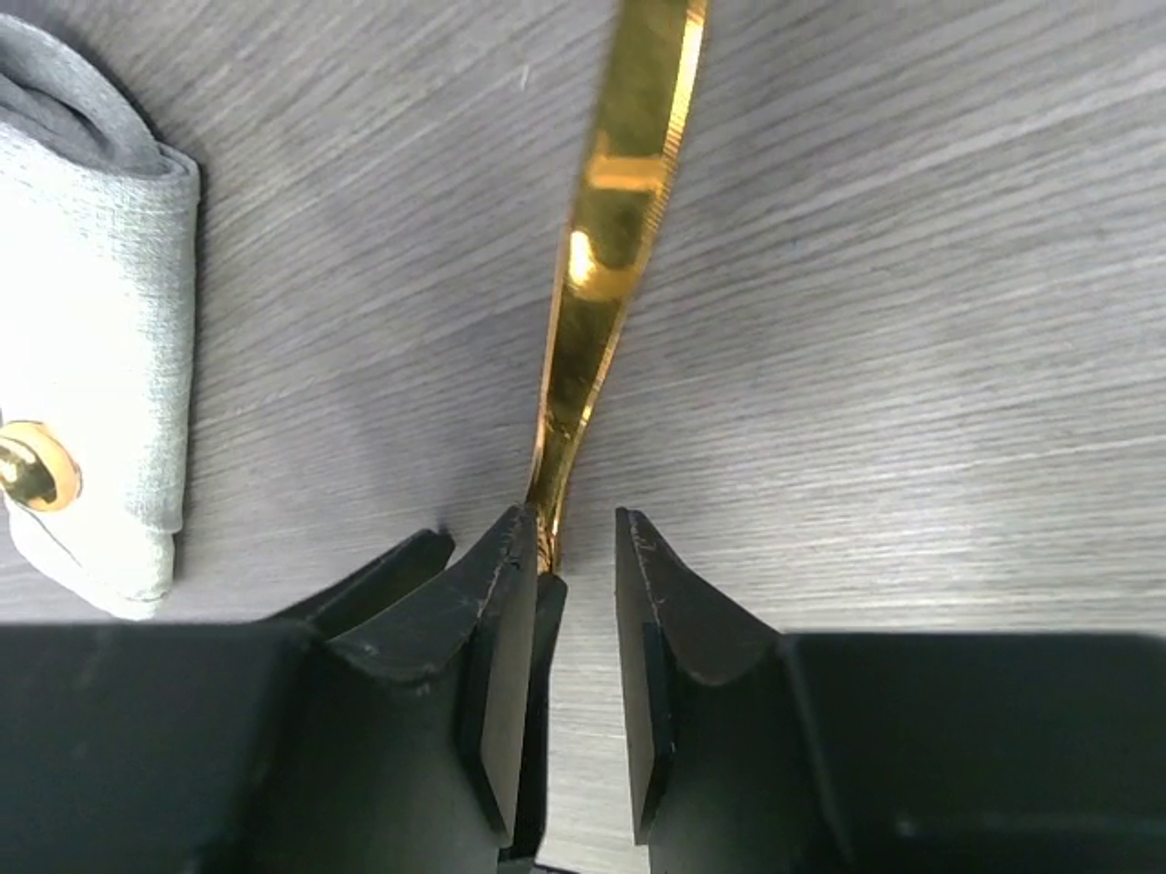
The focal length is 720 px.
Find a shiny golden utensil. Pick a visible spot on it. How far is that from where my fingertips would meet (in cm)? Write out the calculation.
Where the fingertips would meet: at (572, 522), depth ≈ 14.9 cm
Shiny golden utensil: at (645, 95), depth ≈ 13.6 cm
Forward = object depth - fingertip depth = 13.6 - 14.9 = -1.3 cm
Right of the fingertips ≈ 1.4 cm
Down from the fingertips ≈ -8.3 cm
Distance = √(forward² + right² + down²) = √((-1.3)² + 1.4² + (-8.3)²) = 8.5 cm
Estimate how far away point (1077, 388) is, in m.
0.137
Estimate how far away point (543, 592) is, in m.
0.219
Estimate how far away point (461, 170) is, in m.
0.166
